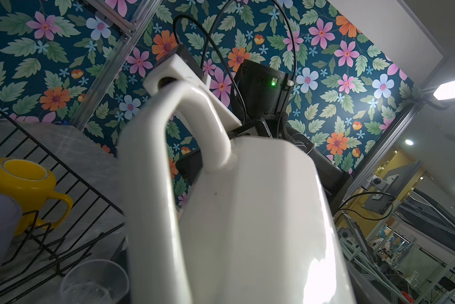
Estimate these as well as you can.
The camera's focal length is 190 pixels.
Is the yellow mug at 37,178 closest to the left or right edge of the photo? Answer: left
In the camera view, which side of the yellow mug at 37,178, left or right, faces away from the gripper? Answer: left
